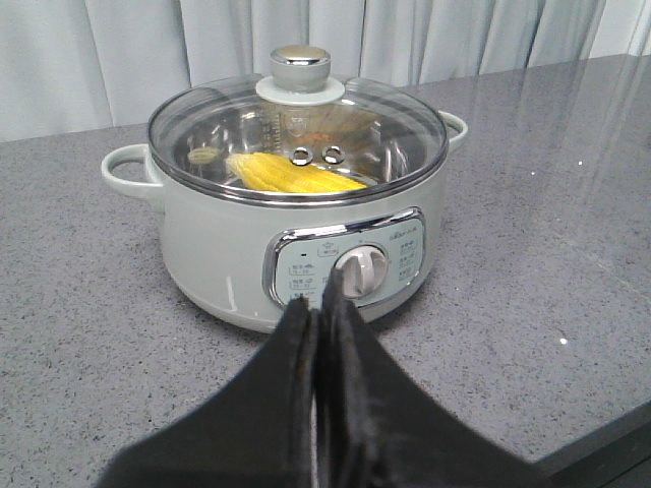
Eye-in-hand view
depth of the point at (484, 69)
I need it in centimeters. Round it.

97

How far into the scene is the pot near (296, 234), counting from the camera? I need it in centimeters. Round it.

32

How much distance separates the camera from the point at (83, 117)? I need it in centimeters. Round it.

70

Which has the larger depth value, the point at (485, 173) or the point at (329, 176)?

point at (485, 173)

